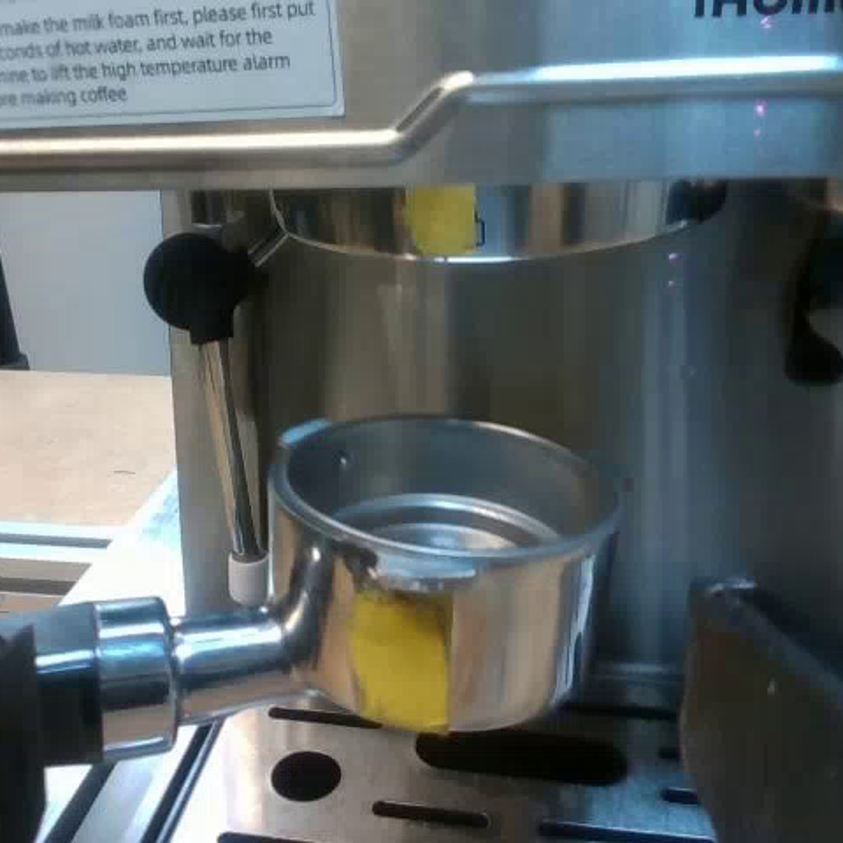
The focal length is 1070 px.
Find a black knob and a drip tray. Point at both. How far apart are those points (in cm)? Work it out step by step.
Black knob: pixel (197, 281), depth ~ 29.3 cm
Drip tray: pixel (306, 773), depth ~ 29.3 cm
Difference across the image ~ 13.7 cm
Depth difference = 29.3 - 29.3 = 0.0 cm
Distance = sqrt(difference across the image**2 + depth difference**2) = sqrt(13.7**2 + 0.0**2) = 13.7 cm
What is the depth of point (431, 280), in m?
0.295
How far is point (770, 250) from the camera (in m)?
0.276
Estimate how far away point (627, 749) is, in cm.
29.4
